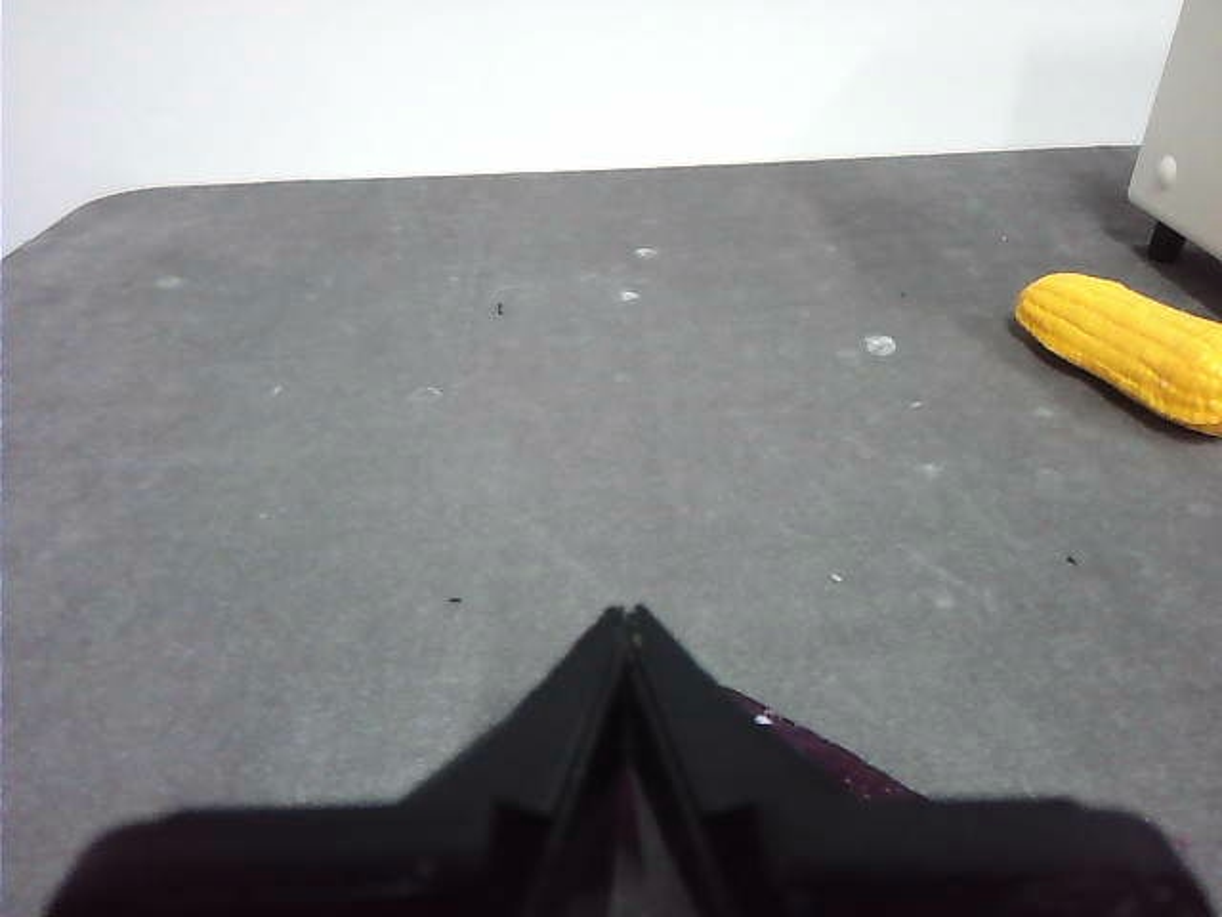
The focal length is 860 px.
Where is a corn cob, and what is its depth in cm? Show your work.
Pixel: (1156, 352)
Edge pixels: (1112, 385), (1147, 296)
Apparent span = √((1147 - 1112)² + (385 - 296)²) = 96 px
Physical span ≈ 4.5 cm
Distance = focal length · physical span / apparent span = 860 · 4.5 / 96 = 40.3 cm
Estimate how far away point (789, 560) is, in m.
0.315
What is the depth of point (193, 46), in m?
0.656
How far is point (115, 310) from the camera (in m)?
0.512
